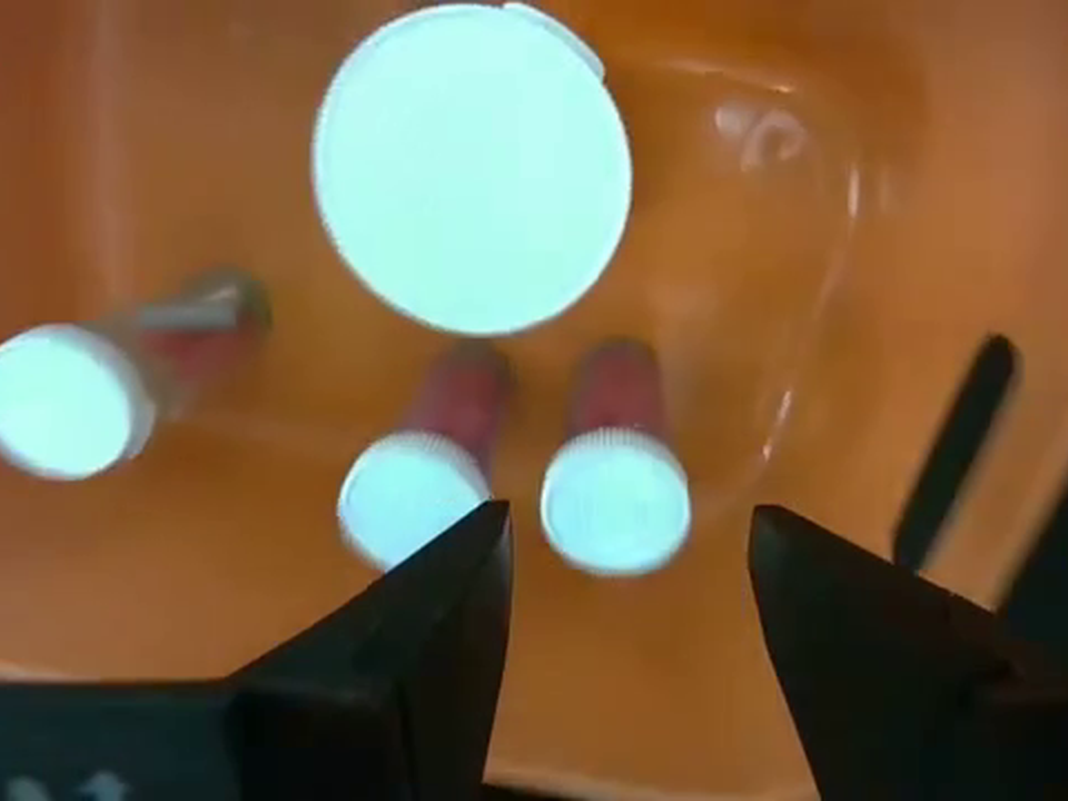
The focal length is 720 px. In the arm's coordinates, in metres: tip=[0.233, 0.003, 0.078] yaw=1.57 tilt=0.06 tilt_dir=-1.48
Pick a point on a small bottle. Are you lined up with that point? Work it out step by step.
Small bottle: at (615, 501)
Spot straight below the gripper: (633, 464)
Error right in the image ≈ -0.003 m
Error up in the image ≈ -0.008 m
Image right, in the arm's axes = (cos(yaw), sin(yaw)) = (cos(1.57), sin(1.57)) = (0.001, 1.000)
Image up, in the arm's axes = (-sin(yaw), cos(yaw)) = (-1.000, 0.001)
Move = error right * image right + error up * image up = -0.003 * (0.001, 1.000) + (-0.008) * (-1.000, 0.001) = (0.008, -0.003) m
Target = tip + move = (0.233, 0.003) + (0.008, -0.003) = (0.241, 0.000) m
Length of the move = sqrt(0.008^2 + (-0.003)^2) = 0.009 m
Lined up (within 0.02 m)? 0.009 < 0.02, so yes
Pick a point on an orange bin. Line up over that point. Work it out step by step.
Orange bin: at (922, 159)
Spot straight below the gripper: (633, 464)
Error right in the image ≈ 0.059 m
Error up in the image ≈ 0.052 m
Image right, in the arm's axes = (cos(yaw), sin(yaw)) = (cos(1.57), sin(1.57)) = (0.001, 1.000)
Image up, in the arm's axes = (-sin(yaw), cos(yaw)) = (-1.000, 0.001)
Move = error right * image right + error up * image up = 0.059 * (0.001, 1.000) + 0.052 * (-1.000, 0.001) = (-0.052, 0.059) m
Target = tip + move = (0.233, 0.003) + (-0.052, 0.059) = (0.181, 0.062) m
Length of the move = sqrt((-0.052)^2 + 0.059^2) = 0.079 m
Already lined up (within 0.02 m)? 0.079 >= 0.02, so no
